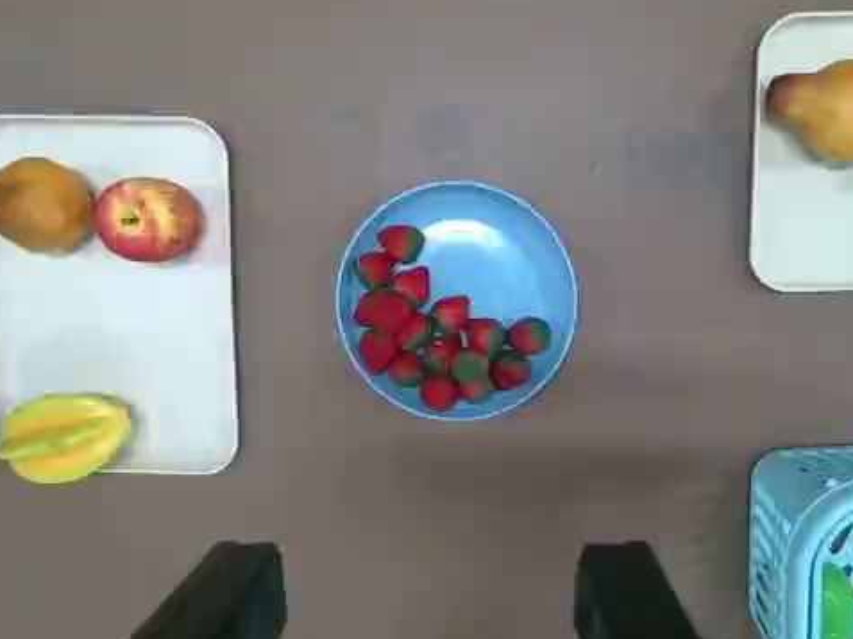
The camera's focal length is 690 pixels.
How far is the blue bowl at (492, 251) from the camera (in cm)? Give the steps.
Real size ≈ 19.8 cm
Edge pixels: (337, 300), (576, 300)
Apparent size = 576 - 337 = 239 px
Depth = focal length * real size / apparent size = 690 * 19.8 / 239 = 57.2 cm
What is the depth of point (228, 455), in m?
0.617
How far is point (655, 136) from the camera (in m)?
0.565
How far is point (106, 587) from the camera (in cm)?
64.4
